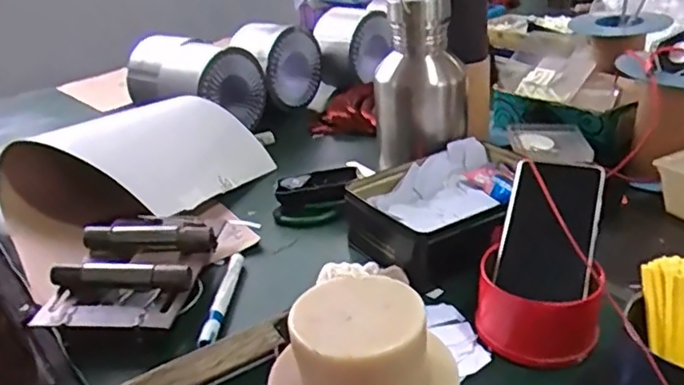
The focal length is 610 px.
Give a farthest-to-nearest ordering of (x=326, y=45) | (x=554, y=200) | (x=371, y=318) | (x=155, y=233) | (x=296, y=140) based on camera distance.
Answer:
(x=326, y=45), (x=296, y=140), (x=155, y=233), (x=554, y=200), (x=371, y=318)

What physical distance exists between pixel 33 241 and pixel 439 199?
545 millimetres

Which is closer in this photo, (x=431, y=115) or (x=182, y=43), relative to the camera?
(x=431, y=115)

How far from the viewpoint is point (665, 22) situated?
3.161ft

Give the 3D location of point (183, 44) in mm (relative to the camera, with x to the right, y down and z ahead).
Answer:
(-289, -270, 1117)

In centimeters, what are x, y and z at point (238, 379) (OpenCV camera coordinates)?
(-8.7, 15.8, 51.8)

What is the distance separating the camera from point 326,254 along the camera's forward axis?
28.32 inches

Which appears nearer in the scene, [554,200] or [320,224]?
[554,200]

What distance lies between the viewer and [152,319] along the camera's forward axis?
56.7 cm

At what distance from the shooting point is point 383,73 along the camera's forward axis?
2.638ft

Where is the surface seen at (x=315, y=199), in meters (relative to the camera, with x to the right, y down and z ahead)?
(-0.034, 0.009, 0.783)

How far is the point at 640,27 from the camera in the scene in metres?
0.982

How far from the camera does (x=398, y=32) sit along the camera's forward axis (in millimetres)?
774

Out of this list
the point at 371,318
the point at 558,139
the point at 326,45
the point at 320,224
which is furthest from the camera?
the point at 326,45

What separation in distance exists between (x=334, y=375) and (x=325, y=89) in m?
0.933

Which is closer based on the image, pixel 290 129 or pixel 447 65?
pixel 447 65

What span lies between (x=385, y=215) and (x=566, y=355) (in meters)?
0.249

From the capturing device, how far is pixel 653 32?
3.226 feet

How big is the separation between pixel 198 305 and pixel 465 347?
274 mm

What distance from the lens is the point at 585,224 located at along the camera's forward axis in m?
0.544

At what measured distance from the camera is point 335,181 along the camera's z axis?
2.627 feet

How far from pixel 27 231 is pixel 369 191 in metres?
0.471

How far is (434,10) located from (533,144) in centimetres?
22.5
